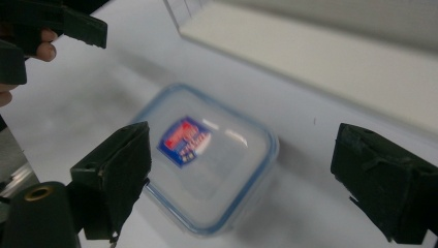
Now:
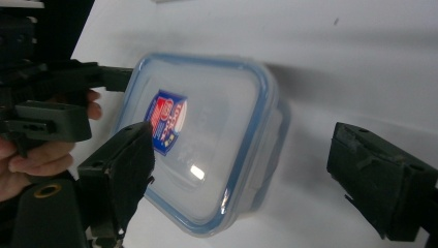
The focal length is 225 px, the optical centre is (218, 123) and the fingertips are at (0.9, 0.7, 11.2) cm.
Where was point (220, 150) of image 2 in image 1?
[230, 178]
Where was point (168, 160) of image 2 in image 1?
[183, 173]
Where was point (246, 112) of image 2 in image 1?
[257, 159]
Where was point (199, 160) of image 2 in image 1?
[212, 181]
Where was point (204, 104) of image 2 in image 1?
[225, 142]
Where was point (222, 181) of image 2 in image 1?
[227, 201]
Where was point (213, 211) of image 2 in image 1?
[214, 220]
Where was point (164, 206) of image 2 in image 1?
[168, 207]
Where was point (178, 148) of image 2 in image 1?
[195, 166]
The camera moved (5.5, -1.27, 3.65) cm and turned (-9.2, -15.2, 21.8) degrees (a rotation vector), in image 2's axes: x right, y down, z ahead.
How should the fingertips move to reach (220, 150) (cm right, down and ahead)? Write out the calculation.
Same point in image 1: (230, 178)
Lens distortion: small
Without the rotation = (230, 178) rotated by (9.2, 15.2, -21.8) degrees = (304, 123)
Parallax in x = 304 - 220 = 84 px
Pixels from centre = 304 - 218 = 86 px
Depth = (focal length · move right - pixels from centre · move ahead) / parallax = (225 · 5.5 - 86 · 3.65) / 84 = (1237.5 - 313.9) / 84 = 923.6 / 84 = 11.0 cm
Right of the camera = (x - centre x) · depth / focal length = (220 - 218) · 11.0 / 225 = 0.1 cm
Down from the camera = (y - centre y) · depth / focal length = (150 - 123) · 11.0 / 225 = 1.3 cm
From the fingertips = (right, down, depth) - fingertips = (0.1, 1.3, 11.0) - (0.9, 0.7, 11.2) = (-0.8, 0.6, -0.2) cm
Is that point where the fingertips would close? yes
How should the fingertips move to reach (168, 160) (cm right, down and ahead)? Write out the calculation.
Same point in image 1: (183, 173)
Lens distortion: small
Without the rotation = (183, 173) rotated by (9.2, 15.2, -21.8) degrees = (256, 135)
Parallax in x = 256 - 168 = 88 px
Pixels from centre = 256 - 218 = 38 px
Depth = (focal length · move right - pixels from centre · move ahead) / parallax = (225 · 5.5 - 38 · 3.65) / 88 = (1237.5 - 138.7) / 88 = 1098.8 / 88 = 12.5 cm
Right of the camera = (x - centre x) · depth / focal length = (168 - 218) · 12.5 / 225 = -2.8 cm
Down from the camera = (y - centre y) · depth / focal length = (160 - 123) · 12.5 / 225 = 2.1 cm
From the fingertips = (right, down, depth) - fingertips = (-2.8, 2.1, 12.5) - (0.9, 0.7, 11.2) = (-3.7, 1.4, 1.3) cm
Is that point where the fingertips would close? maybe
